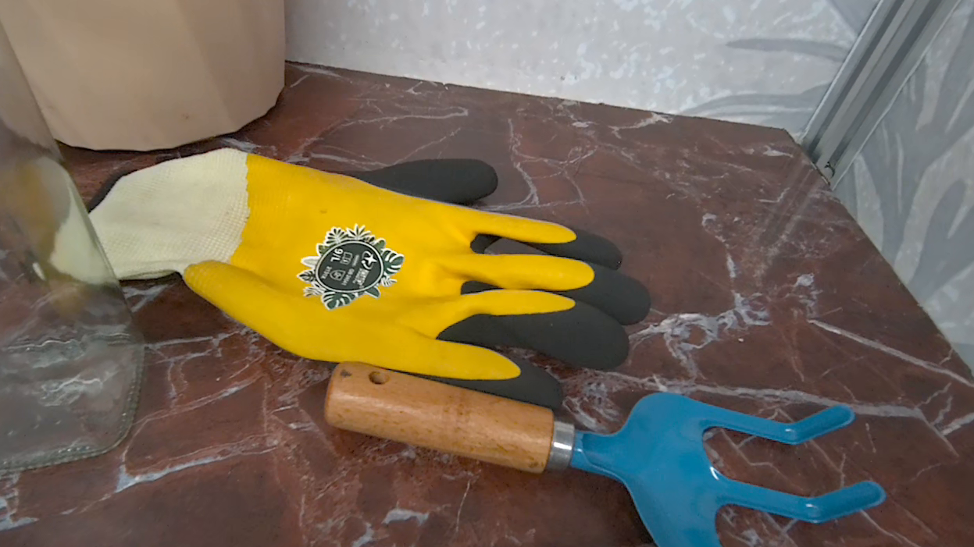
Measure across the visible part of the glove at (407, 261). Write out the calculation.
True span ~ 24.5 cm
Edges: (99, 200), (647, 310)
Span in pixels = sqrt((647 - 99)**2 + (310 - 200)**2) = 559 px
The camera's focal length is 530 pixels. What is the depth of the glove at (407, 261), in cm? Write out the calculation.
Distance = focal length * true span / span in pixels = 530 * 24.5 / 559 = 23.2 cm
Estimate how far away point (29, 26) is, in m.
0.23
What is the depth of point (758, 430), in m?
0.22
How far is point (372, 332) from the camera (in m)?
0.20
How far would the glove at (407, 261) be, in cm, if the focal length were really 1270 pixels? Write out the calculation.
Distance = focal length * true span / span in pixels = 1270 * 24.5 / 559 = 55.7 cm
